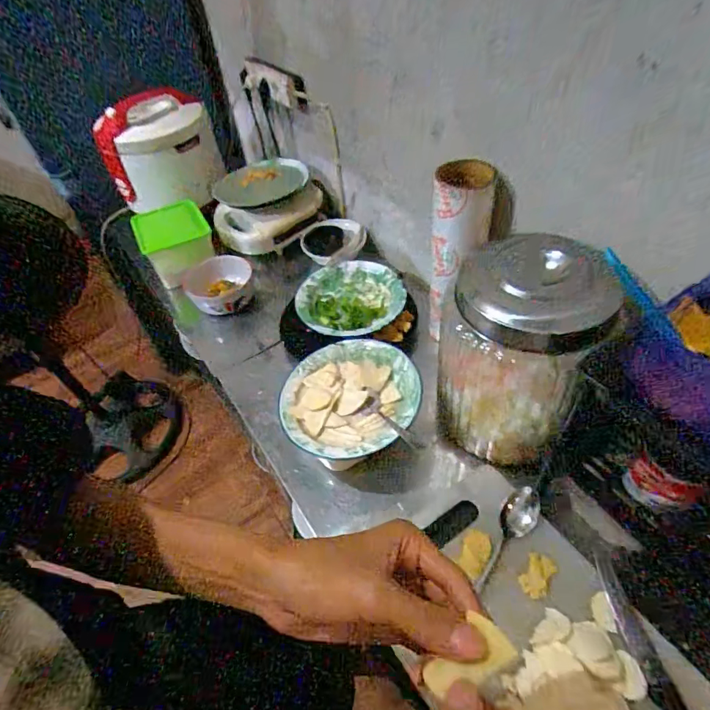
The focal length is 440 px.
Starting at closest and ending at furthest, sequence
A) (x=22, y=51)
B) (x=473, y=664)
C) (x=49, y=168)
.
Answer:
(x=473, y=664), (x=22, y=51), (x=49, y=168)

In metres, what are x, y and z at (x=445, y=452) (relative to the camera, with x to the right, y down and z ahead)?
(0.147, 0.158, 0.713)

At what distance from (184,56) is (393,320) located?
2.944 ft

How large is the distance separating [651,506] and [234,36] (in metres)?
1.199

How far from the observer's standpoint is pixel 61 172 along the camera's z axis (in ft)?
3.692

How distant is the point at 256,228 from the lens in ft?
3.391

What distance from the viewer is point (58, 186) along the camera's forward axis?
1.146 meters

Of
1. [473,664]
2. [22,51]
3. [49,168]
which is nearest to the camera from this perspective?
[473,664]

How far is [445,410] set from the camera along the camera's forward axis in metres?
0.678

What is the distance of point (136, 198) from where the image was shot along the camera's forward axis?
109.1 cm

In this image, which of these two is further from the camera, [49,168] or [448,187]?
[49,168]

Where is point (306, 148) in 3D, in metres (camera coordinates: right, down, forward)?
(-0.119, -0.507, 1.080)

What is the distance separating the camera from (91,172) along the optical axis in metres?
1.094

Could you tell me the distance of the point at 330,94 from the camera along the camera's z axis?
0.877m

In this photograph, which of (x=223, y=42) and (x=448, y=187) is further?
(x=223, y=42)

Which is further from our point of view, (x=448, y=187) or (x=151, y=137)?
(x=151, y=137)

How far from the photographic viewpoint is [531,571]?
537mm

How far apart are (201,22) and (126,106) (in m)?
0.265

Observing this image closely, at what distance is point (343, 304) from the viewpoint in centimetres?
88.8

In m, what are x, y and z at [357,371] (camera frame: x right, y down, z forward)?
(0.003, 0.026, 0.713)

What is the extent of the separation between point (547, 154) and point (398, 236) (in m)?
0.434

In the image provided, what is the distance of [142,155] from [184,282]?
337 millimetres

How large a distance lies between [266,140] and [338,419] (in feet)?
2.959
